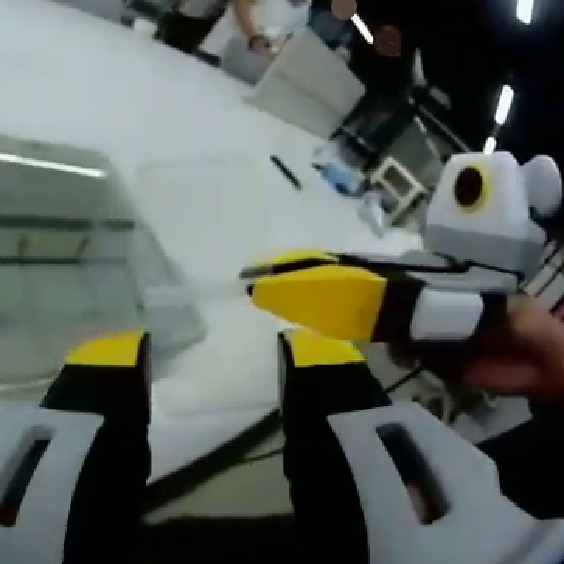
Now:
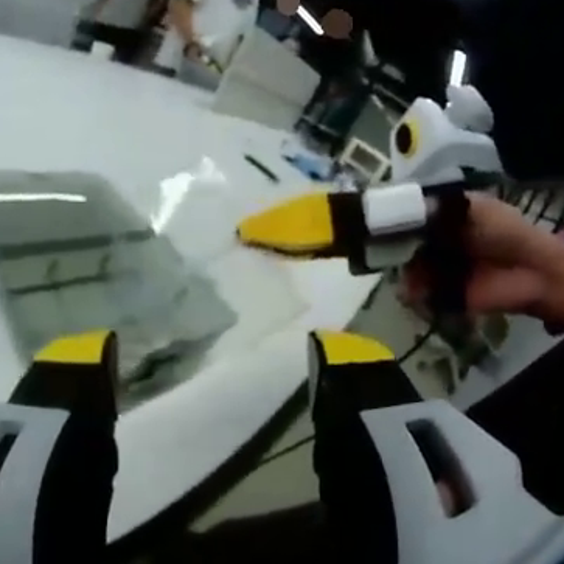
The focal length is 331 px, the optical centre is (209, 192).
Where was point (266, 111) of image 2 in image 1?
[304, 115]
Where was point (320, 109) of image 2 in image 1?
[361, 122]
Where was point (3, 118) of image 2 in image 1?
[22, 84]
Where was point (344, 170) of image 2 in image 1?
[373, 188]
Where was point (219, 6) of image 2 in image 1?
[275, 3]
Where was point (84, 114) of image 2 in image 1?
[109, 90]
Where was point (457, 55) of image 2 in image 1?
[505, 90]
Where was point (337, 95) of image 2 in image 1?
[382, 111]
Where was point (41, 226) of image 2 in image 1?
[25, 199]
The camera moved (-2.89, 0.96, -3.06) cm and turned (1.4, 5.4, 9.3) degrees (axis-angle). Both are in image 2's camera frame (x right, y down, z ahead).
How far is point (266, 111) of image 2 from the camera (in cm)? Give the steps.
Same point in image 1: (304, 115)
Lens distortion: small
Corrected for the turn = (304, 115) rotated by (-1.4, -5.4, -9.3) degrees = (258, 113)
Parallax in x = 258 - 266 = -8 px, too small to triangulate
Estimated depth ≈ 148.0 cm
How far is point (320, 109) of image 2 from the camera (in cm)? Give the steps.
Same point in image 1: (361, 122)
Lens distortion: too large to triangulate
Estimated depth ≈ 212.2 cm
